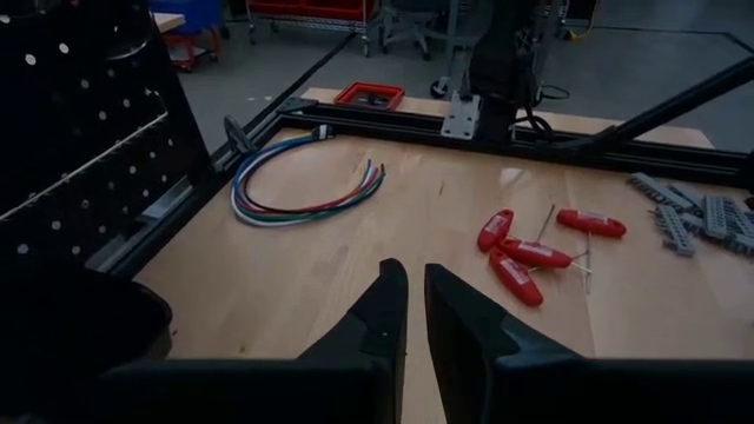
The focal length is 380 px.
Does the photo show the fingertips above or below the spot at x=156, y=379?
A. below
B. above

B

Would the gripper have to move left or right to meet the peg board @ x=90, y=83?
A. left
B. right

A

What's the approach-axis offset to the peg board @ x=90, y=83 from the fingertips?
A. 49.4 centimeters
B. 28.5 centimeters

B

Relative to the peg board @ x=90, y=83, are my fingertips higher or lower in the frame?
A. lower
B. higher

A

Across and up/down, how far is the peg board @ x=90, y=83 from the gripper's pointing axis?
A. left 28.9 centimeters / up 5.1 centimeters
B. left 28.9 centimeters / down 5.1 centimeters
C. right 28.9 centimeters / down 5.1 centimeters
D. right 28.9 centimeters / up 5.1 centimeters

A

